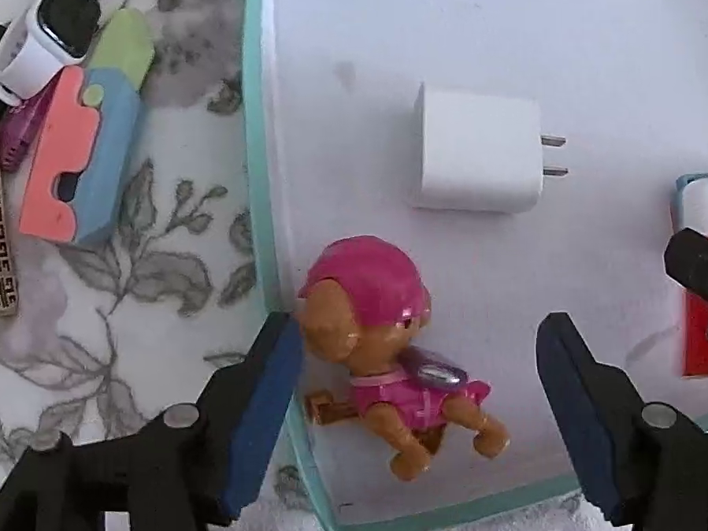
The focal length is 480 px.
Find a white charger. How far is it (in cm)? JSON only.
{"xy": [473, 150], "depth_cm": 15.9}
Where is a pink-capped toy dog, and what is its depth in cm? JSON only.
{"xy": [394, 351], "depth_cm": 14.0}
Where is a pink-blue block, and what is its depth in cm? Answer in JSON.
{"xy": [83, 162], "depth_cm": 14.7}
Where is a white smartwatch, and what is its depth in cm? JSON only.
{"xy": [48, 36], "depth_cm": 13.9}
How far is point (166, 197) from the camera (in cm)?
16.8
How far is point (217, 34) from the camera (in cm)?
18.7
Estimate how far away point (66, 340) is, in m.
0.148
